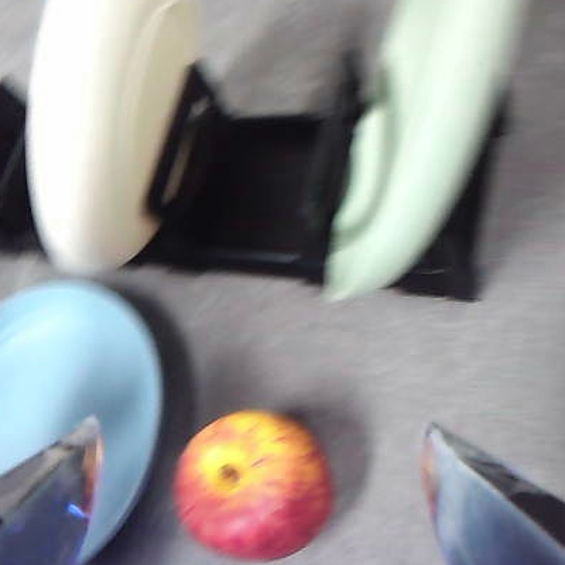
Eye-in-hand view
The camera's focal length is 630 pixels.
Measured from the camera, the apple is 11.1 inches away.
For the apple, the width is 3.0 inches.
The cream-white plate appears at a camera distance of 11.2 inches.
